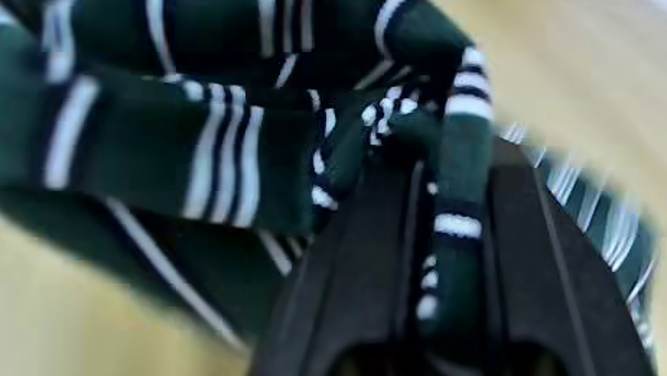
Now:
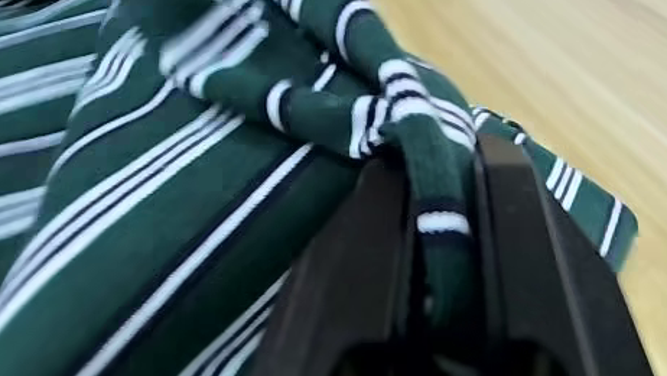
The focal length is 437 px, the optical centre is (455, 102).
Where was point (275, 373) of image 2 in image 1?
on the gripper
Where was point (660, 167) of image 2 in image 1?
hidden
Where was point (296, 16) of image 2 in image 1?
[335, 130]
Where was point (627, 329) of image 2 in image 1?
on the gripper
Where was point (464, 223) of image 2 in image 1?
on the gripper
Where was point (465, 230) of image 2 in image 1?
on the gripper
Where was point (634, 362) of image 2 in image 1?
on the gripper
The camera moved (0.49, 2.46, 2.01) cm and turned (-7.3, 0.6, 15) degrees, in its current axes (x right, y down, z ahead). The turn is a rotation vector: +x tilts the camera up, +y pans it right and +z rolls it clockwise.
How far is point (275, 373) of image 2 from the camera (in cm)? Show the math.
In image 1: it moves with the camera, so can't triangulate
Depth: about 5.4 cm
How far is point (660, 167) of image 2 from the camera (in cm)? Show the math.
In image 1: hidden, so can't triangulate
Depth: about 19.6 cm
